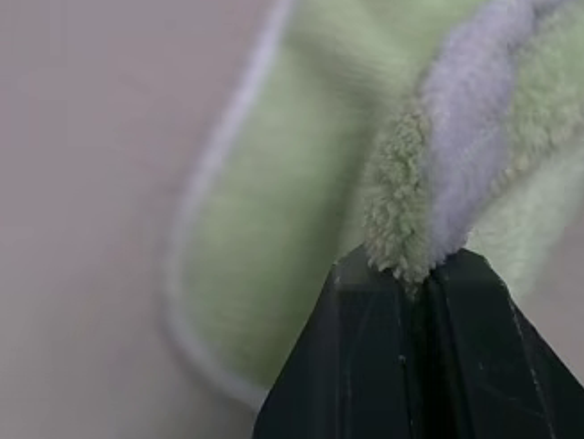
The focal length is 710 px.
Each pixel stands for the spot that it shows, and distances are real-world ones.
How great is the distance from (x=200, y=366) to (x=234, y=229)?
0.044m

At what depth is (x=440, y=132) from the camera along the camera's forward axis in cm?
8.5

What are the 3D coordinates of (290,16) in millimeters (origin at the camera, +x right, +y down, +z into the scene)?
(0, -73, 252)

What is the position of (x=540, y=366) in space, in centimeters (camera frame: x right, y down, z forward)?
(2.4, 1.4, 6.8)

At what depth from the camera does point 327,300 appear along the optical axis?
0.076 meters

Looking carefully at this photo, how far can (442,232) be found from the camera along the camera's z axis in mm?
82

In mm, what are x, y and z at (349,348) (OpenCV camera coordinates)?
(6, 13, 69)

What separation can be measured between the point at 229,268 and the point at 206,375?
0.109ft

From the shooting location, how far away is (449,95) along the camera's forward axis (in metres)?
0.091

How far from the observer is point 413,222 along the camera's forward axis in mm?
81

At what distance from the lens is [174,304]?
0.223 meters

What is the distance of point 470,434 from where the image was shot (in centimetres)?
6.1

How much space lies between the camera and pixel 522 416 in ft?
0.205

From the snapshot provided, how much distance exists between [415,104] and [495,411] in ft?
0.138

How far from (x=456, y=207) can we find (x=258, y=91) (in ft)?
0.558

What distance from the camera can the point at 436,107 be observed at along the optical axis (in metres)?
0.088
